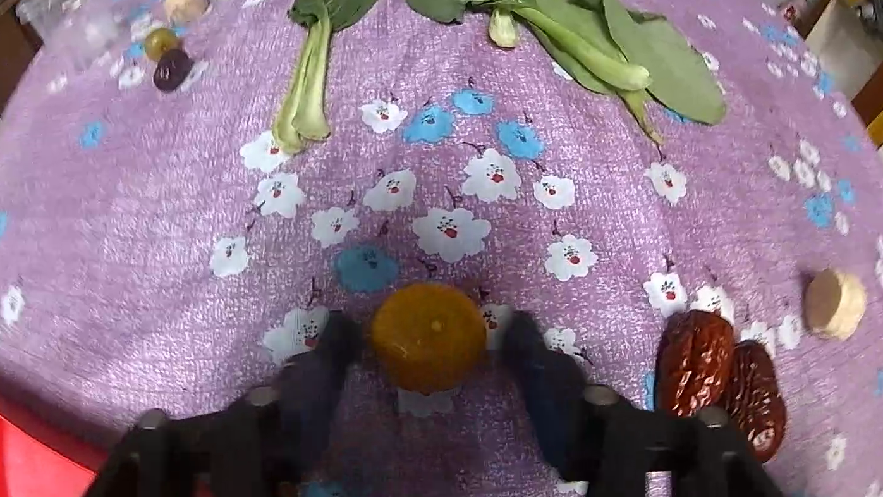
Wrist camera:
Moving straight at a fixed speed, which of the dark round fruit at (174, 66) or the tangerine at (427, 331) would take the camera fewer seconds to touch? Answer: the tangerine
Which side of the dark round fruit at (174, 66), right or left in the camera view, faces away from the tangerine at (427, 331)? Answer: left
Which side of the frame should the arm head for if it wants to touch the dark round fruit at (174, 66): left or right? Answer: left
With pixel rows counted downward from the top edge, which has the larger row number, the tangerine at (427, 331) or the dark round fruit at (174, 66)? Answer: the tangerine
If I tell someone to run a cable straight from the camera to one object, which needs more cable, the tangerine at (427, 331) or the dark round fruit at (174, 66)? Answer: the dark round fruit
